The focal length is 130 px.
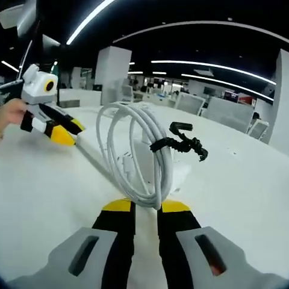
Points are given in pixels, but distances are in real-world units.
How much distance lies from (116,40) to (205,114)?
415.4 centimetres

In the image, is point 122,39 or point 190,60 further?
point 190,60

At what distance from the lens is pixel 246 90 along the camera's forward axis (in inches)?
121.43

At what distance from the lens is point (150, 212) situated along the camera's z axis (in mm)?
123

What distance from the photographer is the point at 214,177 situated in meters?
0.196

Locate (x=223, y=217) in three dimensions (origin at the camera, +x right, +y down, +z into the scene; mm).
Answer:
(98, 91, 116)

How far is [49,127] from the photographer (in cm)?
18.0

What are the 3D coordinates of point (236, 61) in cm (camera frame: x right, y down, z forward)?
(278.8, -251.7, 246.5)

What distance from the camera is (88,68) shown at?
4154 millimetres

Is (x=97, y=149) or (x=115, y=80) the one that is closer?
(x=97, y=149)

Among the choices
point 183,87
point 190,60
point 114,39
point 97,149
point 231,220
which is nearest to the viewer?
point 231,220

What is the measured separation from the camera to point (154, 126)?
0.083 m

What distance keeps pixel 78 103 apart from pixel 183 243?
210.0 centimetres

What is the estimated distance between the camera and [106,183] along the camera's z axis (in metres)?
0.155

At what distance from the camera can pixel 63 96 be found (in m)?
1.586

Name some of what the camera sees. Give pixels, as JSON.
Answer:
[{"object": "black tie", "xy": [183, 144]}]

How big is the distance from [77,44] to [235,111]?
202.60 inches

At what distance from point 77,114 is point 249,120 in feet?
3.622
